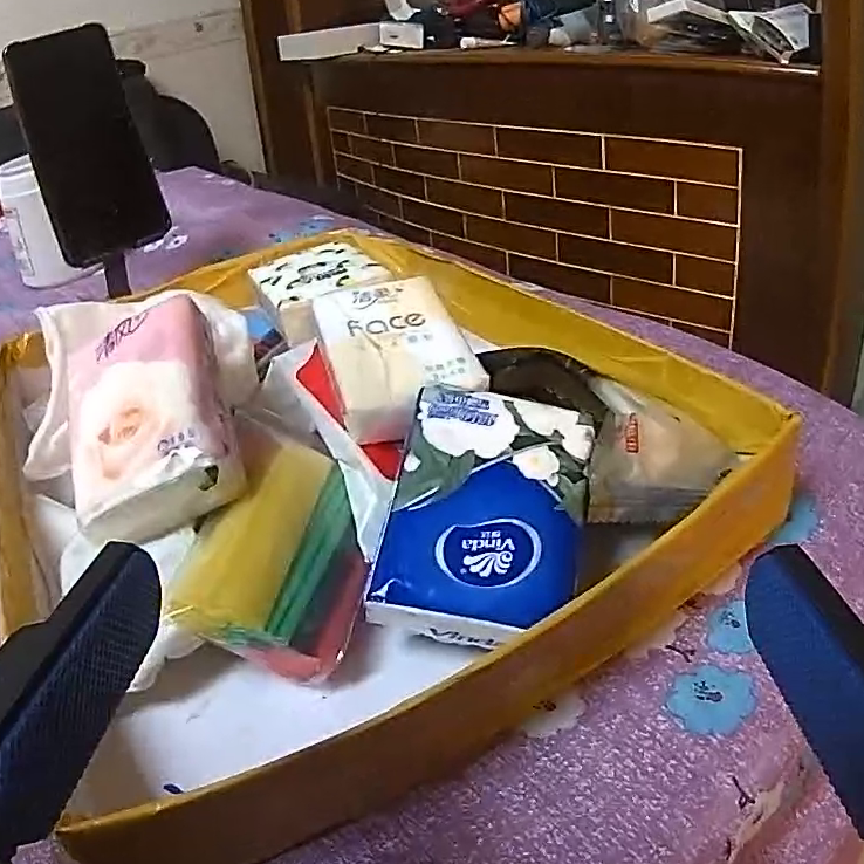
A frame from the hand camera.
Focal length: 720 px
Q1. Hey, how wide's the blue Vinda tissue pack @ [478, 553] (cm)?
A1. 5.1 cm.

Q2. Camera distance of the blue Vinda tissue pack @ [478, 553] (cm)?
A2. 17.9 cm.

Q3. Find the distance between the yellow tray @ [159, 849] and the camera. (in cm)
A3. 11.3 cm.

